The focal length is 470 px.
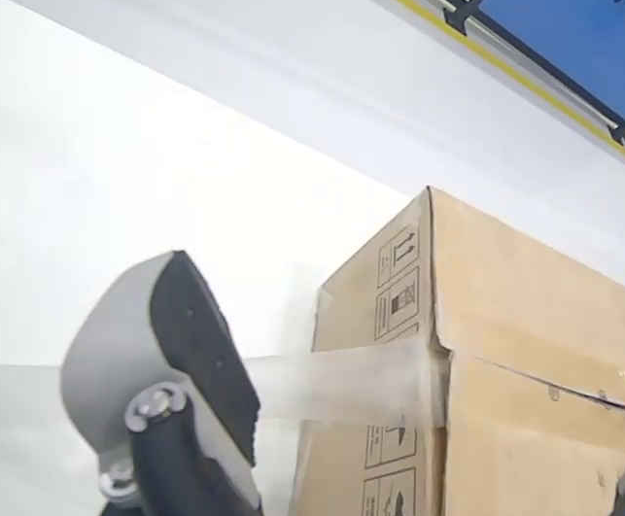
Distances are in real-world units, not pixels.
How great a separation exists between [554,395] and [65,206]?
357 millimetres

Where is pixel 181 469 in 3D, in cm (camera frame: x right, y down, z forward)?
(-2.0, 3.3, 7.7)

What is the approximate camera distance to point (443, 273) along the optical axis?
265 millimetres

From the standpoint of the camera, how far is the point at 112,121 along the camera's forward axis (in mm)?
419

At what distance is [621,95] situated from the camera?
2484 mm

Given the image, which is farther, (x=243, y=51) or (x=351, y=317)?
(x=243, y=51)

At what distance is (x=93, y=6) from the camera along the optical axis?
1.318 metres

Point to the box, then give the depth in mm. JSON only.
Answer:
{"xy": [518, 353], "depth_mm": 262}

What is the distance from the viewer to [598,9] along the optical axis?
2.096 metres

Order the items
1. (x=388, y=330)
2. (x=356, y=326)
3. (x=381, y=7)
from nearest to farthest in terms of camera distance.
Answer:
(x=388, y=330), (x=356, y=326), (x=381, y=7)

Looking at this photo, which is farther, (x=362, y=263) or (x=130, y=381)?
(x=362, y=263)

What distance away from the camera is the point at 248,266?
410 mm

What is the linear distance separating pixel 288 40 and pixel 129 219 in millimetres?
1420

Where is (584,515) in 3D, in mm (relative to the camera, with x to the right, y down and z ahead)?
(148, 145, 227)

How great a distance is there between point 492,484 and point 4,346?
29.2 centimetres

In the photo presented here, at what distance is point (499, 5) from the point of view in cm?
219.5

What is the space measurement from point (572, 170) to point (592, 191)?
6.23 inches

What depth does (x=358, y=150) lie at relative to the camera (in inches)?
59.90
